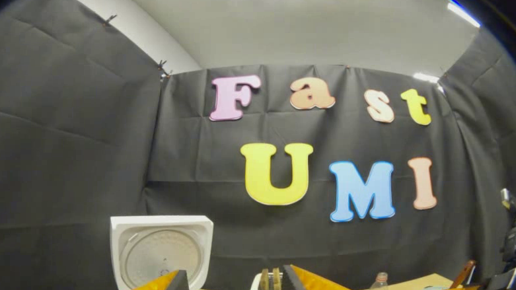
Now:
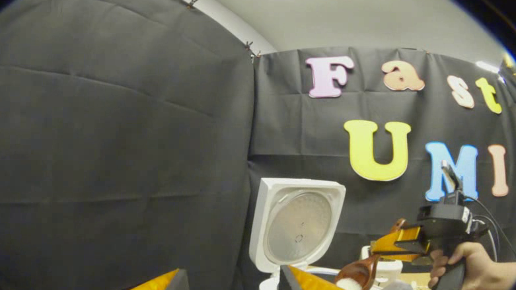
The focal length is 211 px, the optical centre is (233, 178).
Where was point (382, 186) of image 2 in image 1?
[282, 210]
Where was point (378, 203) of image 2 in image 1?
[278, 227]
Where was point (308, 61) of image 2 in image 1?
[215, 81]
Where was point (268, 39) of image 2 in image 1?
[192, 56]
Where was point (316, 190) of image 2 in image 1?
[173, 227]
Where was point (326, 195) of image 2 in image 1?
[188, 231]
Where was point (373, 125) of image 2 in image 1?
[271, 148]
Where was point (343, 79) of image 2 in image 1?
[246, 100]
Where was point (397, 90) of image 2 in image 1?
[303, 109]
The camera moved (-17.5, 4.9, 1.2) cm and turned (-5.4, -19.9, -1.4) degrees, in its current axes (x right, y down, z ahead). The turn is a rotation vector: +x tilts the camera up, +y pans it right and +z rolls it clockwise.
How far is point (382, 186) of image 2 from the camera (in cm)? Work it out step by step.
Same point in image 1: (282, 210)
Lens distortion: too large to triangulate
Depth by eye ≈ 82.1 cm
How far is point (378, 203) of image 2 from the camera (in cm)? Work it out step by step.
Same point in image 1: (278, 227)
Lens distortion: too large to triangulate
Depth by eye ≈ 82.6 cm
